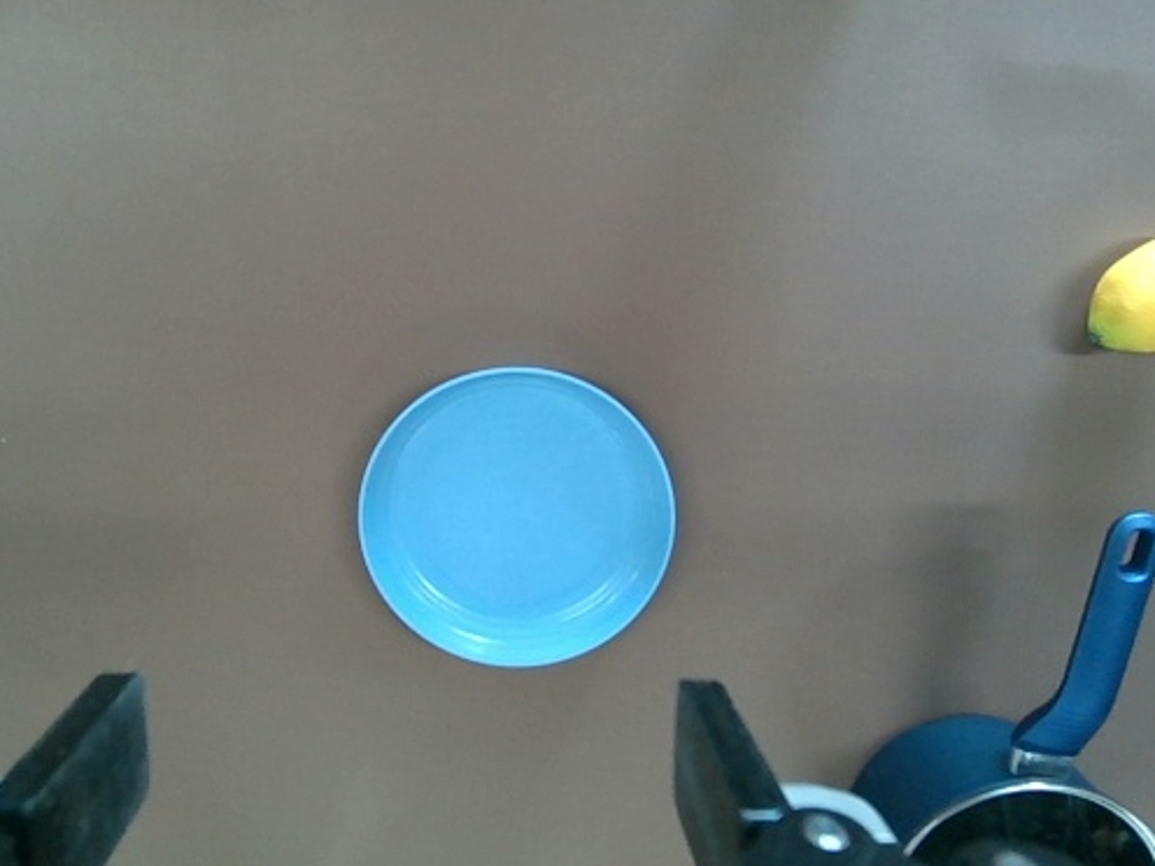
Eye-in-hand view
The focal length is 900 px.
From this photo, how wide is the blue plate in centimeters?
approximately 20.0 cm

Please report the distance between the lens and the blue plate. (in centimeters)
approximately 58.3 cm

